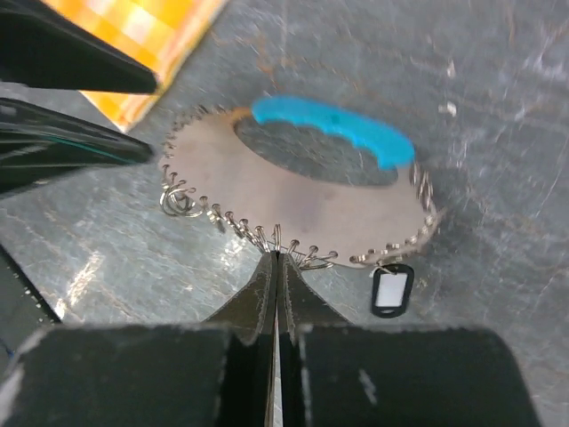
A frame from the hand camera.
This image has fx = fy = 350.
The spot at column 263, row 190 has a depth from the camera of 189 millimetres.
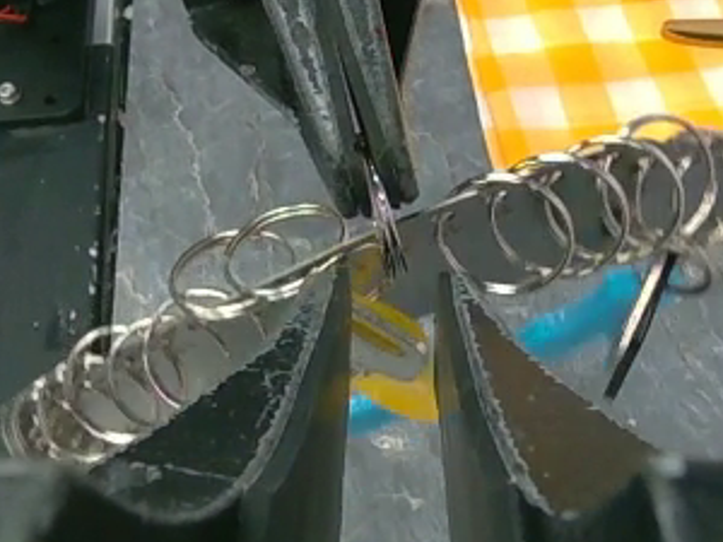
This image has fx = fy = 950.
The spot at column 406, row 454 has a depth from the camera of 394 millimetres.
